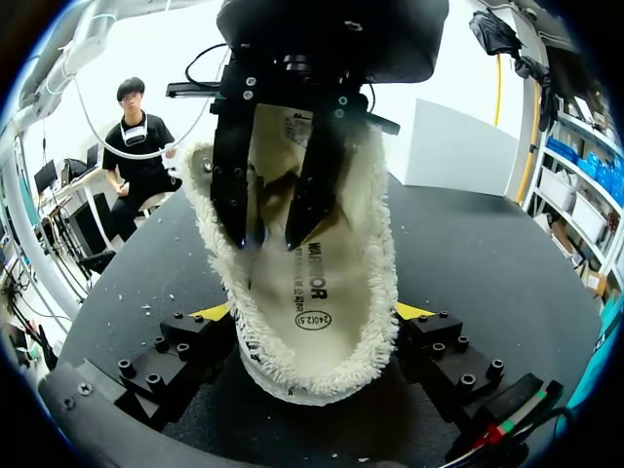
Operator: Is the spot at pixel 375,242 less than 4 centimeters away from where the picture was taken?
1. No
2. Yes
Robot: 1
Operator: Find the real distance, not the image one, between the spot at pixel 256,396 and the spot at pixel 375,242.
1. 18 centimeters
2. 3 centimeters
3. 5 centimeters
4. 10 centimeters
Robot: 4
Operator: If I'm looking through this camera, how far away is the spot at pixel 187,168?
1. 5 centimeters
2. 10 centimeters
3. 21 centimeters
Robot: 2
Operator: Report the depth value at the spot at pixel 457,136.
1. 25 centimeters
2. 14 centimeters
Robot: 1
